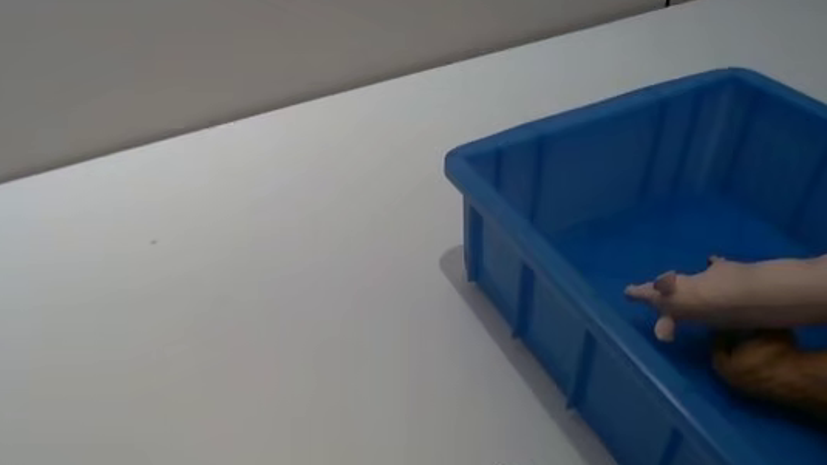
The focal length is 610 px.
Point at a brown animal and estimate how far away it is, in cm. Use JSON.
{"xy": [775, 368], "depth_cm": 23.7}
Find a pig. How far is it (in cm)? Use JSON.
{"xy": [744, 292], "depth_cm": 23.2}
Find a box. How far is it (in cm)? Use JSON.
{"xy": [564, 286], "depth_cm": 22.1}
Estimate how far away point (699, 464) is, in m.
0.189
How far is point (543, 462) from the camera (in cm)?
24.8
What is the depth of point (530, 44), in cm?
52.8
